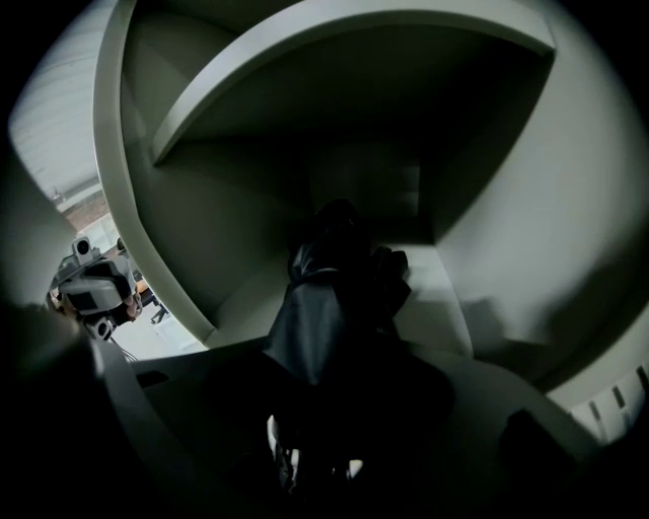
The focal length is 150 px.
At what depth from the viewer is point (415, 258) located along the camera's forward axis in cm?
21.1

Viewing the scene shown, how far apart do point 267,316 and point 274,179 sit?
0.25 m

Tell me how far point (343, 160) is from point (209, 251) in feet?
1.16

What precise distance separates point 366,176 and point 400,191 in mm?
90

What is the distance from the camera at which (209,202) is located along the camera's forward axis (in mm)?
160

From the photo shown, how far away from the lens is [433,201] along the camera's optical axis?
0.23 meters

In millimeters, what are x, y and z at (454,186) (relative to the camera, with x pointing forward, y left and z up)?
(141, -155, 88)

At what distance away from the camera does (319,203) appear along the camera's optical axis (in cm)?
42.5

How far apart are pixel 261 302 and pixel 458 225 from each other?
25.5 cm

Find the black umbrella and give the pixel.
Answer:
(321, 305)

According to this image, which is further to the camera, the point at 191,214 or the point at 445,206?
the point at 445,206

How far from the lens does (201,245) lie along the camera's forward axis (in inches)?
6.17

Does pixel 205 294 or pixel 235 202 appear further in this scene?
pixel 235 202

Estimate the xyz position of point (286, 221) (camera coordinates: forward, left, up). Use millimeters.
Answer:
(323, 86, 83)

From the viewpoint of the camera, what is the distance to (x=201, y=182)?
0.14 metres

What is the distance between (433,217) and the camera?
23.3cm

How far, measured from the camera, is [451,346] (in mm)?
98

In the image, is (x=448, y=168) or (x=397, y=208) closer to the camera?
(x=448, y=168)
